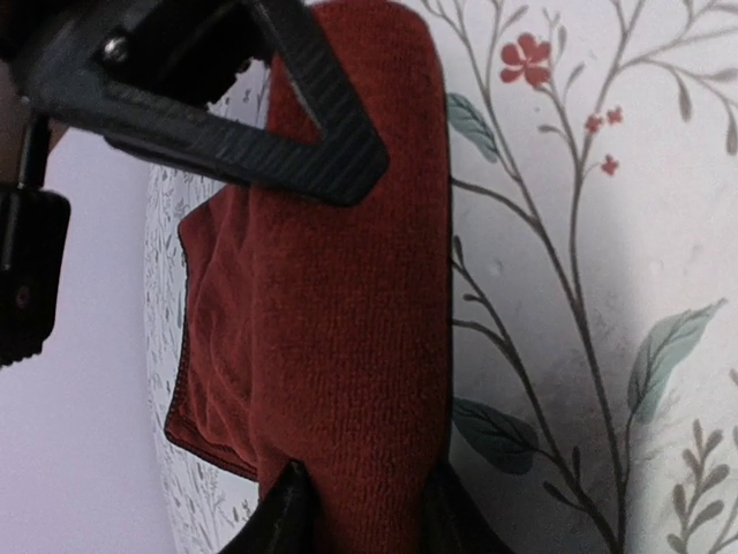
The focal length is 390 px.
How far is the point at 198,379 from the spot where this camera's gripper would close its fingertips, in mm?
147

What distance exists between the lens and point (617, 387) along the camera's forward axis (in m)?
0.063

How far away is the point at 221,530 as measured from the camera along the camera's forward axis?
0.234m

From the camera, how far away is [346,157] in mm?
81

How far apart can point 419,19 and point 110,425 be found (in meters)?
0.553

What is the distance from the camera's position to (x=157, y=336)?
382 millimetres

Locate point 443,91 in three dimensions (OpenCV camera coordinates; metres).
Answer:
(0.021, -0.048, 0.096)

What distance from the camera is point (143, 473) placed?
430mm

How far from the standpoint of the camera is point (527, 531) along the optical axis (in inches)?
2.86

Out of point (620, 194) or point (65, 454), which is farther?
point (65, 454)

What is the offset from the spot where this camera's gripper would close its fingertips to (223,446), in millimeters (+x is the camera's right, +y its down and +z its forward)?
(-74, 38, 86)

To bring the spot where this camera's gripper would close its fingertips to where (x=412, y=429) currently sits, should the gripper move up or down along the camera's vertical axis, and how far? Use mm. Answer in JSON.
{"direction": "up", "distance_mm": 18}

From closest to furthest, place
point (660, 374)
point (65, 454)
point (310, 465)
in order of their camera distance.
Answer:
point (660, 374)
point (310, 465)
point (65, 454)

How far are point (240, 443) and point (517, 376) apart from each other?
0.420ft

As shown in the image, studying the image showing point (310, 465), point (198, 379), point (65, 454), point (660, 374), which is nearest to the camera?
point (660, 374)

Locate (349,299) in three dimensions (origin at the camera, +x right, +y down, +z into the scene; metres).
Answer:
(-0.003, 0.006, 0.082)

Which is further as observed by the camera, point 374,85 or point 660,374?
point 374,85

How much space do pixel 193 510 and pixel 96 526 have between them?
0.792 feet

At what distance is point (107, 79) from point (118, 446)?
526 mm

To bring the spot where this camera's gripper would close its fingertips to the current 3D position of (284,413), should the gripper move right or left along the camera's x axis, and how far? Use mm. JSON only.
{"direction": "left", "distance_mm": 19}

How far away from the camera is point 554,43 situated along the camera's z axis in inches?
2.86

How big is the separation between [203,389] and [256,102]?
0.527ft

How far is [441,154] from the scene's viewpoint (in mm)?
93

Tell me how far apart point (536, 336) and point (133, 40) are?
10.9 centimetres

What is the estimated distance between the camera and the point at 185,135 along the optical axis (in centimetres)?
7.3

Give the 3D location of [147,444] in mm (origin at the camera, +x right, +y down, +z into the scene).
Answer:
(-298, 236, 444)
